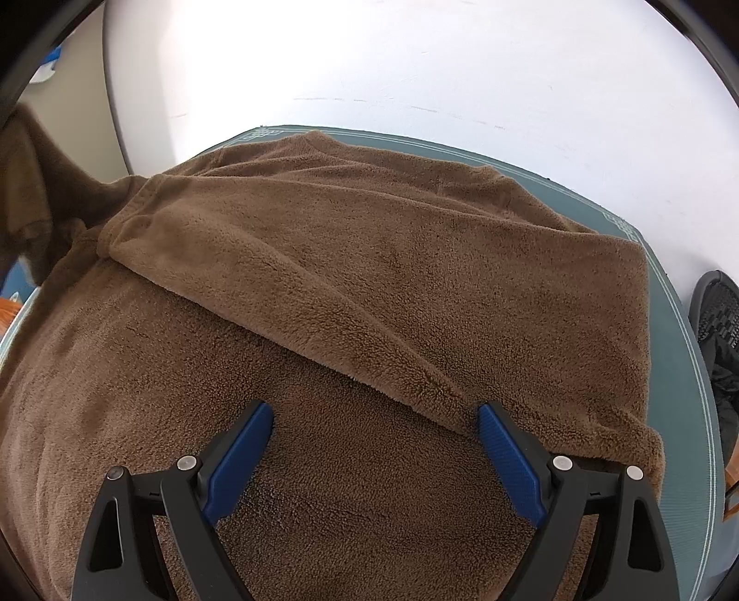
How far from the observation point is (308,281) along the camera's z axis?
0.136 metres

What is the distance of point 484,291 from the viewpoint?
15.1 cm

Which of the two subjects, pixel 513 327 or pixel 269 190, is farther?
pixel 269 190

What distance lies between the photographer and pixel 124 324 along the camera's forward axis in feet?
0.420

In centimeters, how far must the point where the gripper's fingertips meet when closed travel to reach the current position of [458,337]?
5.0

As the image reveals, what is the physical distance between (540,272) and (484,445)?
12.4cm

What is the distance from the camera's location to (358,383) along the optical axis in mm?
119

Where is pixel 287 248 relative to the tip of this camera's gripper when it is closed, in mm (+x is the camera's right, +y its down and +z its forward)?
(-50, -79, 31)

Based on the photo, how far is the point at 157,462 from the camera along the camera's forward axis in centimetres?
8.8

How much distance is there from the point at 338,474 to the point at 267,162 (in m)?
0.266

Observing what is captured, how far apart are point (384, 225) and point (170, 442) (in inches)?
6.76

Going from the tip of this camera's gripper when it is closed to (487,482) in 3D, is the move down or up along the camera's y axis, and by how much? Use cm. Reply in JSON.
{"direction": "down", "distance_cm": 2.9}

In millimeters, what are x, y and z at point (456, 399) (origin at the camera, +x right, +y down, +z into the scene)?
(36, 33, 112)

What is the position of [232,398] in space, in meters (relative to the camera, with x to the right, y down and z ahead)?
(-0.060, 0.034, 0.112)

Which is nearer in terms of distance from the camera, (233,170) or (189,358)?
(189,358)

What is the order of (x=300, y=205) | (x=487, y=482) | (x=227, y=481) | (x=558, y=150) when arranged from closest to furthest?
(x=227, y=481)
(x=487, y=482)
(x=300, y=205)
(x=558, y=150)

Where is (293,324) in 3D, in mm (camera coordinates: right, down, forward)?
(-34, 2, 124)

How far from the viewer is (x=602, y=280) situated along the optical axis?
0.160m

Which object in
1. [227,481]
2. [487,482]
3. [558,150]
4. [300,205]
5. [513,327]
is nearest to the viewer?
[227,481]

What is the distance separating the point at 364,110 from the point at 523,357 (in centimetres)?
47.0

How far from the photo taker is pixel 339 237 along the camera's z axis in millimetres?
171

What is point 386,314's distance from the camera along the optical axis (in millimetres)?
138

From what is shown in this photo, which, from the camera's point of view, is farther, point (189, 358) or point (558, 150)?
point (558, 150)

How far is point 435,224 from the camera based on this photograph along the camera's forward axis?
0.598ft

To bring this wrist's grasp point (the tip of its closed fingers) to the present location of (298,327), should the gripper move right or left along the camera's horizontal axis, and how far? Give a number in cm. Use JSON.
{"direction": "left", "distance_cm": 3.3}

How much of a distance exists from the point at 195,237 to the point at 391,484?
179 mm

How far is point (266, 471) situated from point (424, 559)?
70 millimetres
